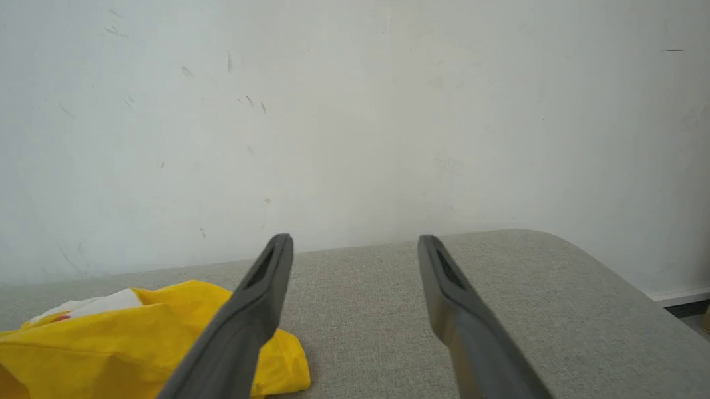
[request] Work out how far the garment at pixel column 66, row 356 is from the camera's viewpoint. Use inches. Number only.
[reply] 6.5
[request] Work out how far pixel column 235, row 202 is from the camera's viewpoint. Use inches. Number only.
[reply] 21.7
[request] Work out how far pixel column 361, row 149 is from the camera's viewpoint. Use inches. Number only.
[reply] 20.6
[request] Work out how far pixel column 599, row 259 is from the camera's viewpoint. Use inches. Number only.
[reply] 24.3
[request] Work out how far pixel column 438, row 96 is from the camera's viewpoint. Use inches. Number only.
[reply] 19.7
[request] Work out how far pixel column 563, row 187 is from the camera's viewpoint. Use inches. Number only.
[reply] 22.2
